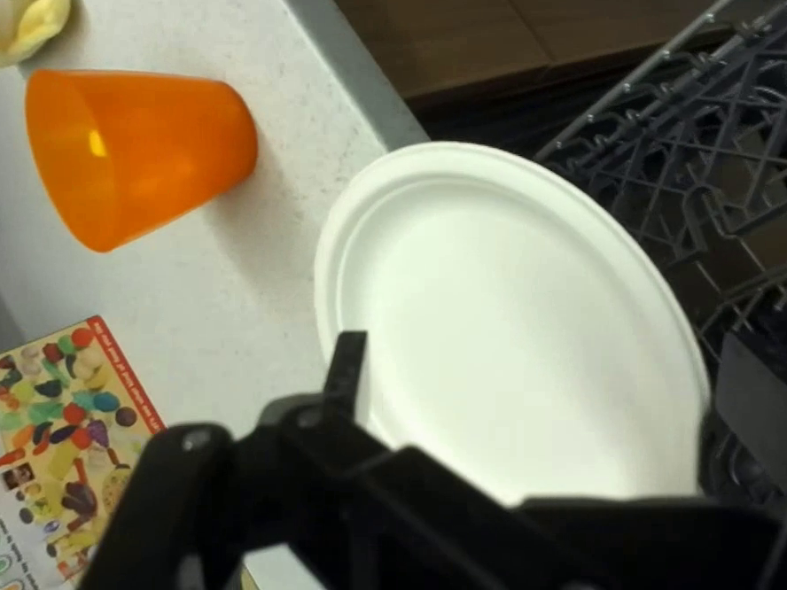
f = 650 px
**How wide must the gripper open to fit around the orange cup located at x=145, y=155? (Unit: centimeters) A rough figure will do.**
7

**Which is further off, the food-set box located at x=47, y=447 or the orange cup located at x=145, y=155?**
food-set box

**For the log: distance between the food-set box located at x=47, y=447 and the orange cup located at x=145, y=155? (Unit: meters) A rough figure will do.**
0.32

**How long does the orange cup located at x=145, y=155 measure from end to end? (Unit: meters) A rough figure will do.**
0.10

